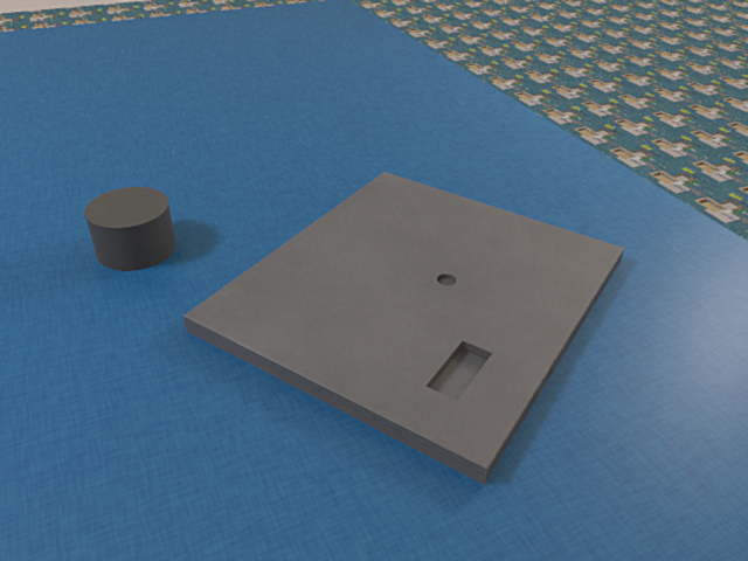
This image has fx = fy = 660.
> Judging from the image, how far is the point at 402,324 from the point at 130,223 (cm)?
17.3 cm
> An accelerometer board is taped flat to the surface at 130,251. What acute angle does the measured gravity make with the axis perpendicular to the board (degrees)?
90 deg
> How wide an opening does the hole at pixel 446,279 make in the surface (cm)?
1.2 cm
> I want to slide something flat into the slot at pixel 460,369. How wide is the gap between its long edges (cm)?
1.7 cm
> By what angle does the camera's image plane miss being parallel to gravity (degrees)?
37 deg
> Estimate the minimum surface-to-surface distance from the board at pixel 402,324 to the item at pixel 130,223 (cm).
5.9 cm
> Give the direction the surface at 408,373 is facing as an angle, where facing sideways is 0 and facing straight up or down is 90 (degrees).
90 deg
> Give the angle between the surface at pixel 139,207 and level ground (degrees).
0 deg
